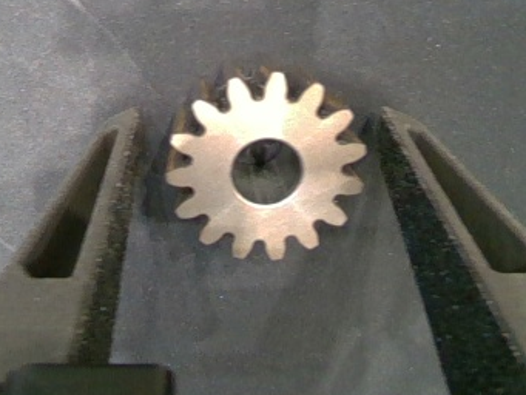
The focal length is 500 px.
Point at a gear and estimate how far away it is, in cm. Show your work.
Pixel: (272, 118)
Opposite edges: (256, 240), (276, 73)
Size in the image = sqrt((276 - 256)**2 + (240 - 73)**2) = 168 px
Physical size ~ 3.5 cm
Distance = focal length * physical size / size in the image = 500 * 3.5 / 168 = 10.4 cm
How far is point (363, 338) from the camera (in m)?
0.150
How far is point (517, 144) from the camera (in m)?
0.131
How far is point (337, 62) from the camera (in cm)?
12.2
